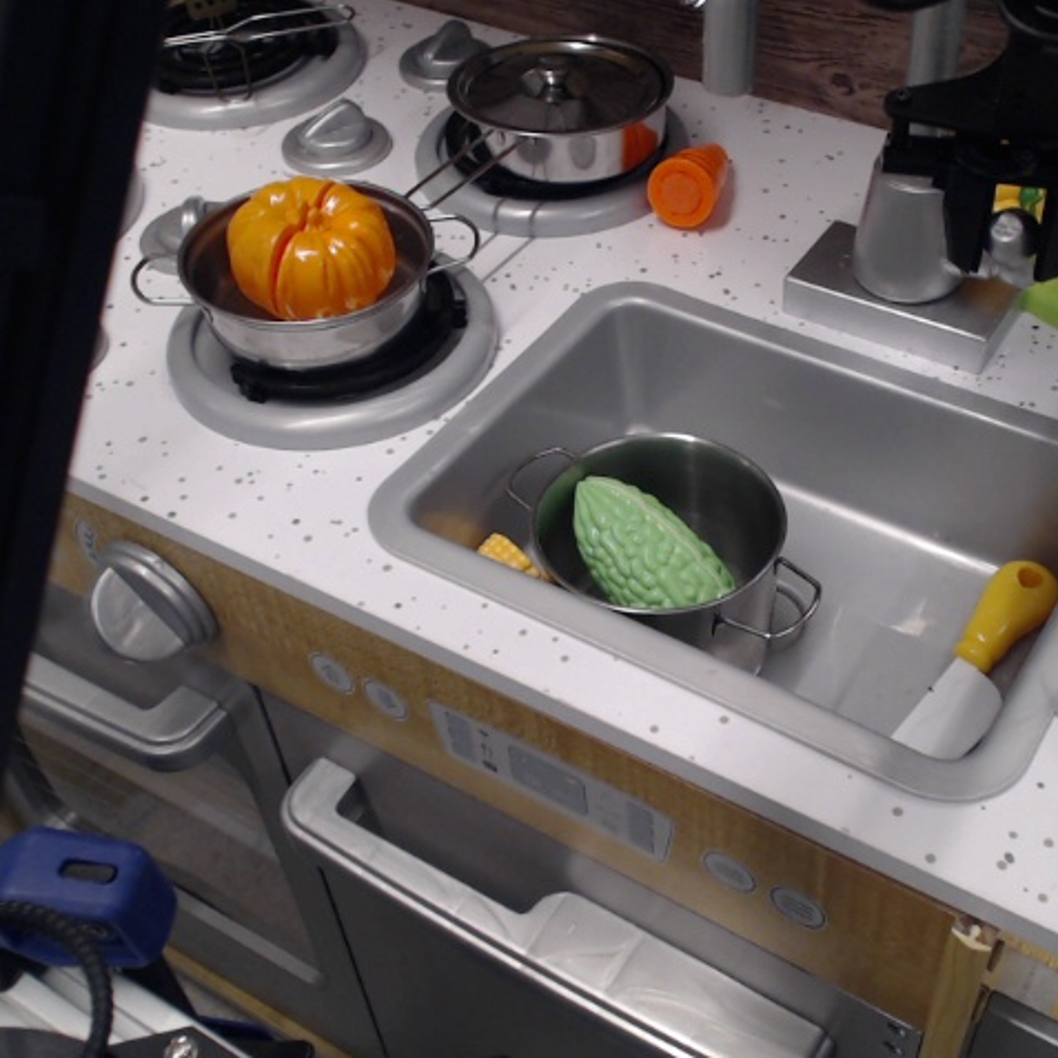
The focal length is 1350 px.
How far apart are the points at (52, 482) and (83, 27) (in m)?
0.06
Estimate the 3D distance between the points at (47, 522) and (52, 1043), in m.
0.15
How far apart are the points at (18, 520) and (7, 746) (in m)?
0.04
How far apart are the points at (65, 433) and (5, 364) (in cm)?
1.3
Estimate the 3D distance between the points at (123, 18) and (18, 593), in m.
0.07
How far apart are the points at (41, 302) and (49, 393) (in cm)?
1.2
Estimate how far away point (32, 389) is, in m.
0.16
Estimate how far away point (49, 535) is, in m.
0.17
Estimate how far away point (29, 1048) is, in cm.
26.8
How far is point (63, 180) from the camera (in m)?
0.15
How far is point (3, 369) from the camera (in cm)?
15.6
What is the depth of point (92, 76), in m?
0.15
